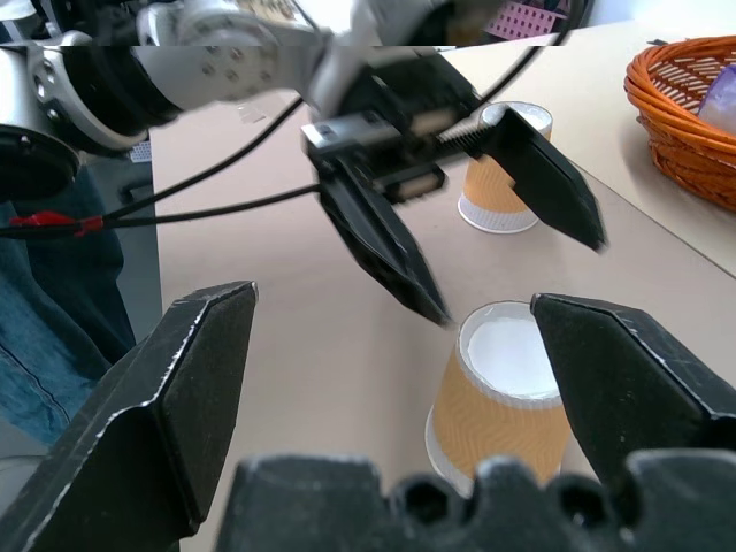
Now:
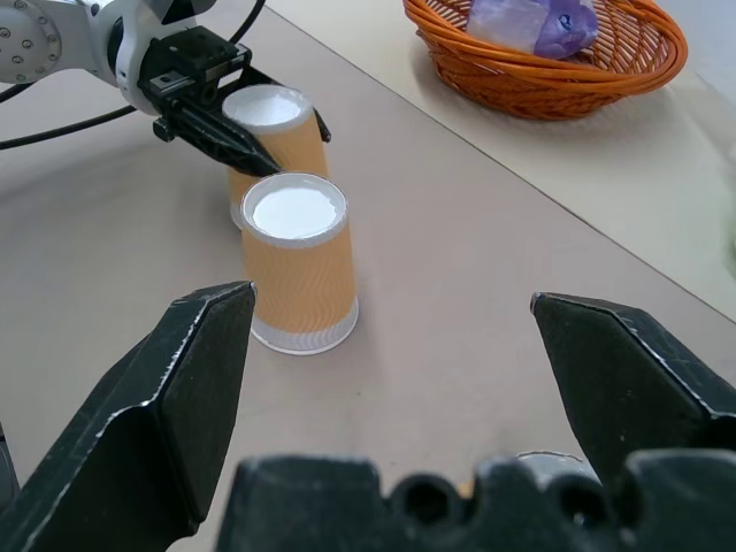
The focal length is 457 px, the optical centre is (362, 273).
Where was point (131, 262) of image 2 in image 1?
[314, 351]
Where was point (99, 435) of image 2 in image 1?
on the gripper
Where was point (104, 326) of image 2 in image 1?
[281, 419]
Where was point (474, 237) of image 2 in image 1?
hidden
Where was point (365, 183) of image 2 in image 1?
[567, 291]
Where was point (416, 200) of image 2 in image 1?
hidden
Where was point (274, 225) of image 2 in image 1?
[493, 367]
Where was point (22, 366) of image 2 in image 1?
hidden
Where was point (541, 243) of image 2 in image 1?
out of view
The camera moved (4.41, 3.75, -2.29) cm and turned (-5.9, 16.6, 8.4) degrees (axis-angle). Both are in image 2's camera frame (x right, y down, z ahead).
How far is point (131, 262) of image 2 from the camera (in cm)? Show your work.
Match in image 1: (314, 351)
Lens distortion: small
Corrected for the turn = (314, 351) rotated by (5.9, -16.6, -8.4) degrees = (183, 324)
Parallax in y = 324 - 262 = 62 px
Pixels from centre = 324 - 273 = 51 px
Depth = (focal length * move down - pixels from centre * move ahead) / parallax = (457 * 3.75 - 51 * (-2.29)) / 62 = (1713.75 - (-116.79)) / 62 = 1830.54 / 62 = 29.5 cm
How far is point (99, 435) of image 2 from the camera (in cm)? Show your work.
Match in image 1: it moves with the camera, so can't triangulate
Depth by eye ~ 5.4 cm
